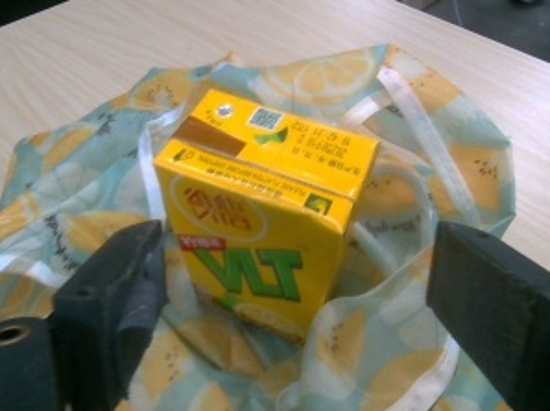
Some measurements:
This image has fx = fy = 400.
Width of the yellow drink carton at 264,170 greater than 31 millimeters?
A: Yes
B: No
A
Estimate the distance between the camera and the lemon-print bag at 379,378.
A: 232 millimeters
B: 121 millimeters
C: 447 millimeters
B
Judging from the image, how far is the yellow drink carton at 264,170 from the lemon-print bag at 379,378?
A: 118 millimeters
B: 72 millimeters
B
